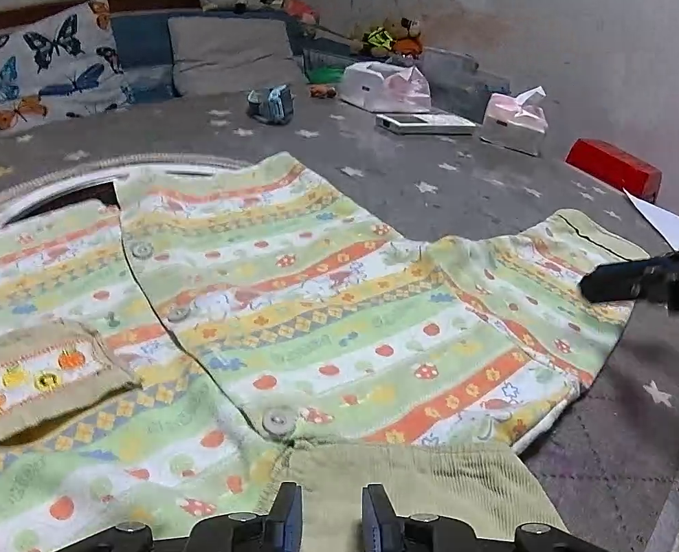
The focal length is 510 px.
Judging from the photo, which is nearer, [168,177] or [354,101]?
[168,177]

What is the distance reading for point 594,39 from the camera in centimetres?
162.3

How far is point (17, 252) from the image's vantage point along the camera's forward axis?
0.939 feet

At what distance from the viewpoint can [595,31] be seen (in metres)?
1.61

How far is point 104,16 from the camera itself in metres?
1.66

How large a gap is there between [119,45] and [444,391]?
2094mm

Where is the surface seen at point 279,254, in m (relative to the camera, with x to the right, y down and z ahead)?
(-0.038, -0.014, 0.322)

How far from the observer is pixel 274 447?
0.18m

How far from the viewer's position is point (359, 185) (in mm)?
441

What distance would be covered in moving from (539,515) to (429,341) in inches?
4.40

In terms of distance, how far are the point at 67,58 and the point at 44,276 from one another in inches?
69.16

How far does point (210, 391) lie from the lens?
0.645 ft

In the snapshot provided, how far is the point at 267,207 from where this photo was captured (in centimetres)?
38.1

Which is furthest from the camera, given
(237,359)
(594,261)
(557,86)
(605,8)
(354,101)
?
(557,86)

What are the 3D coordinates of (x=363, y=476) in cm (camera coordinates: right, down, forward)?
(0.9, 7.1, 17.2)

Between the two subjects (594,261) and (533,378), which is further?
(594,261)

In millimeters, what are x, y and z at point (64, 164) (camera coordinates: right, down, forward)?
(-249, -113, 418)

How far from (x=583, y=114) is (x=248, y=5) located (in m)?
1.57

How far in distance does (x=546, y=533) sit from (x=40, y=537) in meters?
0.15

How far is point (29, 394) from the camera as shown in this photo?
0.597 feet

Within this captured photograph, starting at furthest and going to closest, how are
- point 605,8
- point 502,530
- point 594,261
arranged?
point 605,8 > point 594,261 > point 502,530

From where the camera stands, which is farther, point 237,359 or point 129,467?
point 237,359

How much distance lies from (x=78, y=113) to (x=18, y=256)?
165.3 centimetres
